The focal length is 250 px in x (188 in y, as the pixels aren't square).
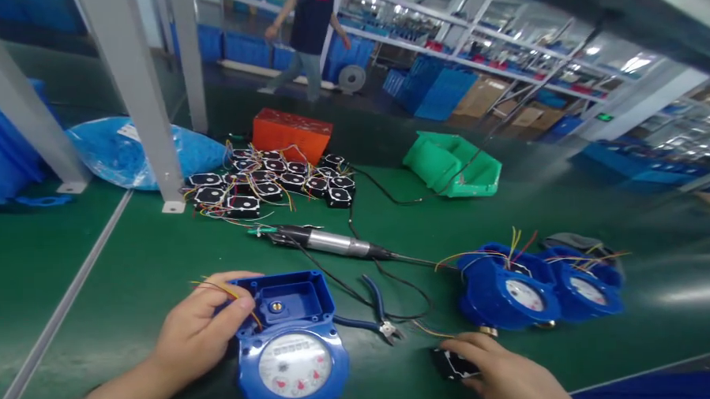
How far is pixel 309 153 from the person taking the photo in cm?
59.5

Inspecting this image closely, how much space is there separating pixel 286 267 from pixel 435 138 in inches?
23.88

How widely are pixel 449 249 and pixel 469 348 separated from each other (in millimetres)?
251

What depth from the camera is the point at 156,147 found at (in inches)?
12.11

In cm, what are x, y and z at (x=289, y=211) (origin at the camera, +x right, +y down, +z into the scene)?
(-12.3, 3.0, 45.0)

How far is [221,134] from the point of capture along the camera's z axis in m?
4.705

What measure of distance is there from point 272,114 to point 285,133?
2.82 inches

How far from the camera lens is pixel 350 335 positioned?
0.282 meters

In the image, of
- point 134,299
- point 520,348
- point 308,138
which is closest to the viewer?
point 134,299

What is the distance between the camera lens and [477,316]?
1.085ft

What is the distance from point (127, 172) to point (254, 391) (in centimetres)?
43.5

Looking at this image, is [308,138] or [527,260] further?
[308,138]

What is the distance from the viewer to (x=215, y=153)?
48.2cm

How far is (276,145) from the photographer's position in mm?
584

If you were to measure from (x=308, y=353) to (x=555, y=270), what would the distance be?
0.391 meters

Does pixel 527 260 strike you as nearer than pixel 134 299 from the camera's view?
No

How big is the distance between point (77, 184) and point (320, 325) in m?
0.474

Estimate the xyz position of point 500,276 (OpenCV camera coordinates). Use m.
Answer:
(0.189, 0.136, 0.334)

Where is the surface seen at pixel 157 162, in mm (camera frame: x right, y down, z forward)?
(-269, -66, 328)

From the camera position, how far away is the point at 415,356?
0.282 m

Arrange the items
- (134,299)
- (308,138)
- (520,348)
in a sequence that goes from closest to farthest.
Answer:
(134,299) < (520,348) < (308,138)

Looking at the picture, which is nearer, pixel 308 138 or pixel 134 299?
pixel 134 299

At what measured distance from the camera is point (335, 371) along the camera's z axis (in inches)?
6.49
